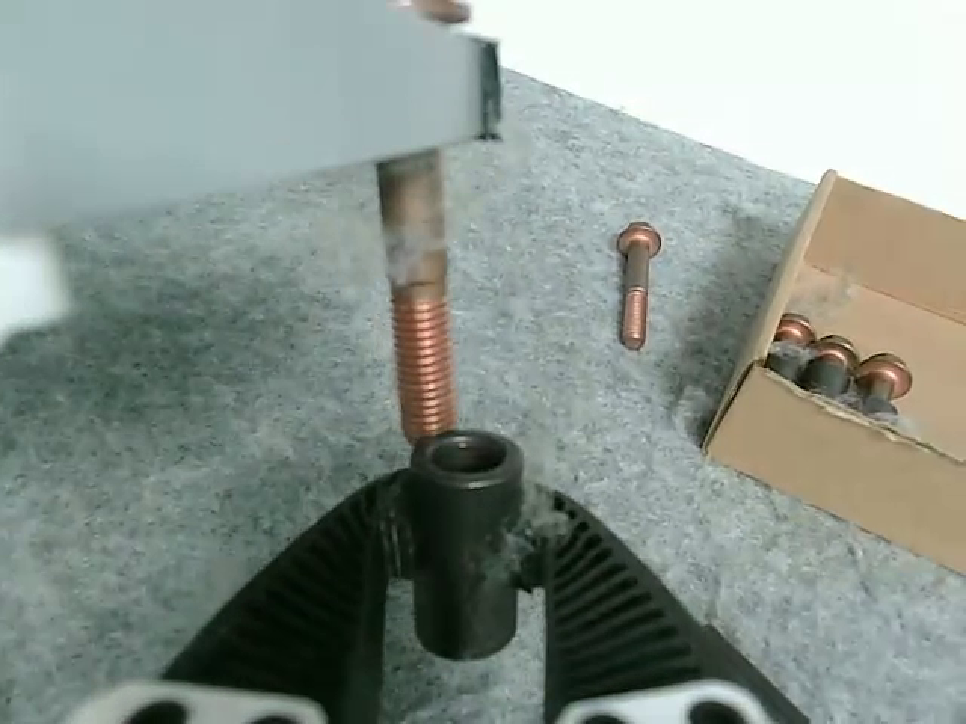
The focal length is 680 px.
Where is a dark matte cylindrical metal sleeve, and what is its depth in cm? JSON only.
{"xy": [464, 481], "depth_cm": 10.1}
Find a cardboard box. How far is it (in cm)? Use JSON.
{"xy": [873, 264], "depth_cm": 33.1}
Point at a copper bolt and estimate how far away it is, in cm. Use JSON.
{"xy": [639, 242], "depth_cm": 32.3}
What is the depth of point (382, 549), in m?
0.11
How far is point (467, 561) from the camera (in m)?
0.10
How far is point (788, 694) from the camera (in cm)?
19.0
